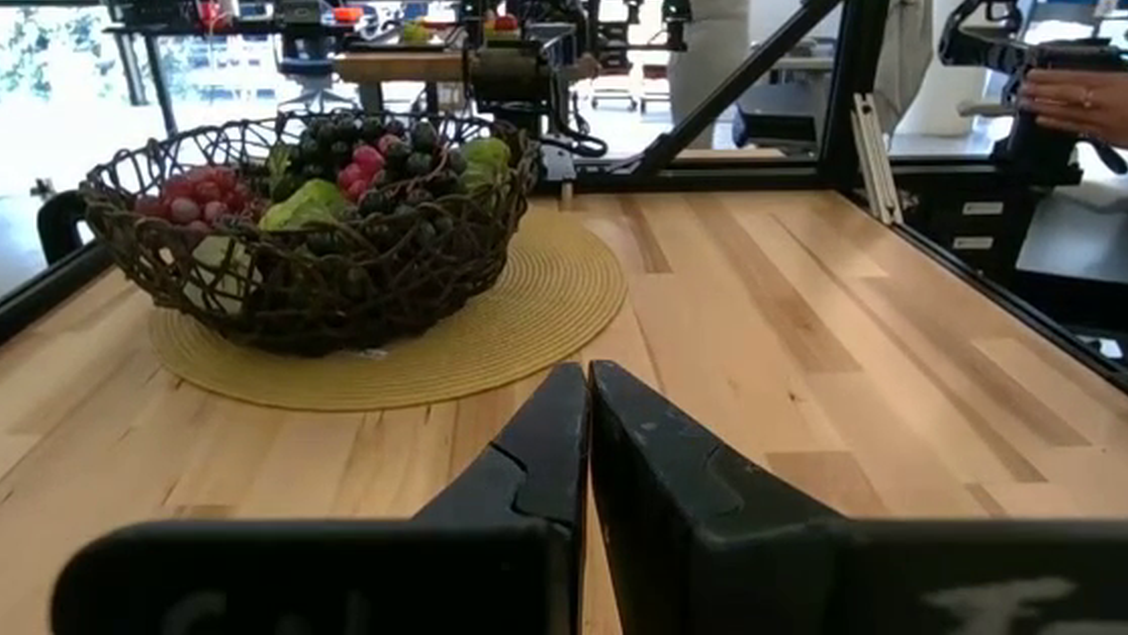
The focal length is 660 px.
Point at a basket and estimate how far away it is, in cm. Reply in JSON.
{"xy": [326, 288], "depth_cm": 37.5}
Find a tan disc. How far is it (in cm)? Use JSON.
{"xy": [550, 304], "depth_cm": 49.6}
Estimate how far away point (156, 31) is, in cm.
385.1
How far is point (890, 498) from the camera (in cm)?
31.3
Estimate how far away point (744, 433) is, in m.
0.36
